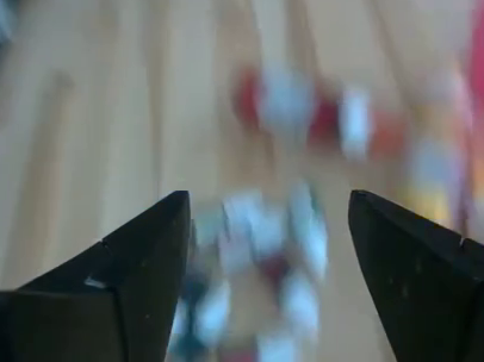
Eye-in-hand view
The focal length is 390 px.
The separation between the fingertips and the bottles at column 267, row 244 measures 13.6 cm.
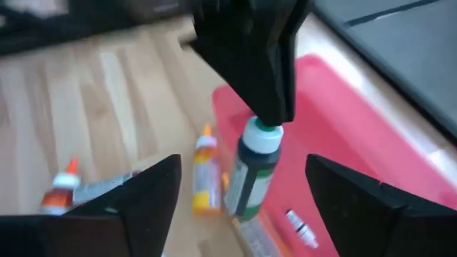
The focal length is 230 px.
The separation between the fingertips and the dark green bottle at column 254, row 175 measures 8.3 cm.
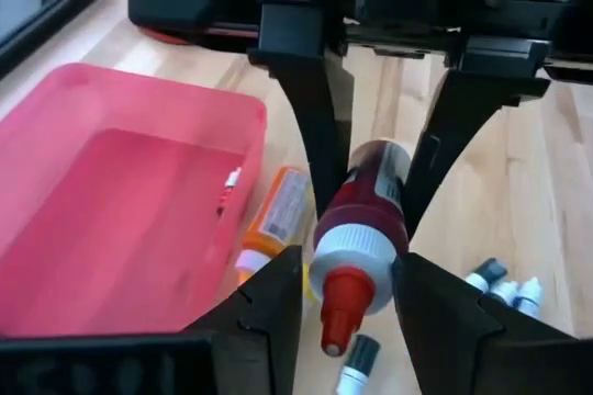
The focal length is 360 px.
The separation between the fingertips and the orange bottle at column 278, row 214 measures 16.8 cm.
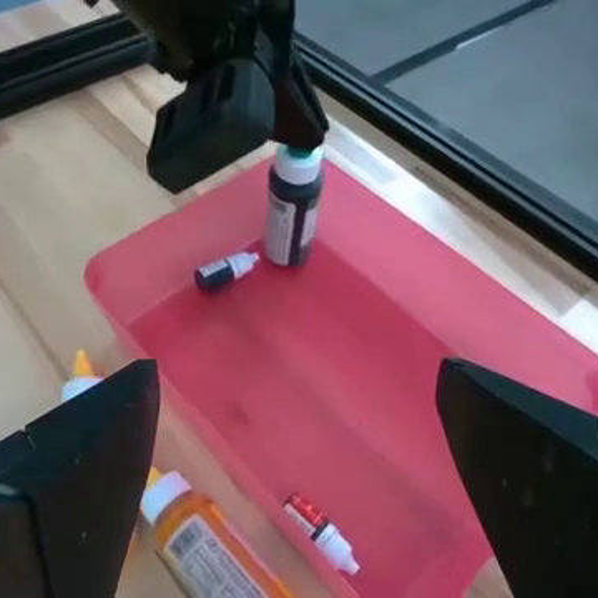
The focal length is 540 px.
The separation between the fingertips and the dark food coloring bottle at column 289, row 211 measures 25.6 cm.
